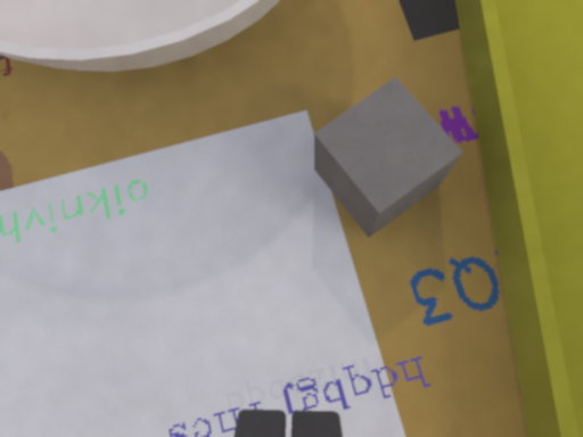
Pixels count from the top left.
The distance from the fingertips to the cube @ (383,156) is 74mm.
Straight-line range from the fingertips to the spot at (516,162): 96mm.
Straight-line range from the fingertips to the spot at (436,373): 61mm.
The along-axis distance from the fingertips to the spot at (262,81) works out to 87mm.
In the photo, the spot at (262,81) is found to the left of the gripper.
